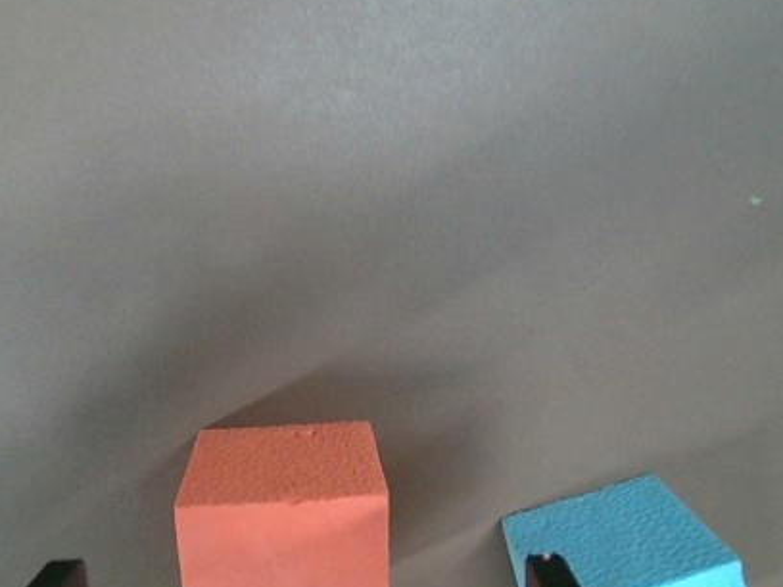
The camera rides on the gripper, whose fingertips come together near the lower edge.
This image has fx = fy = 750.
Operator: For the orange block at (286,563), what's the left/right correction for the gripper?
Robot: 0.8cm left
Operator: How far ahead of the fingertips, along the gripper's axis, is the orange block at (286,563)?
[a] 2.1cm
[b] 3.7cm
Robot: [b]
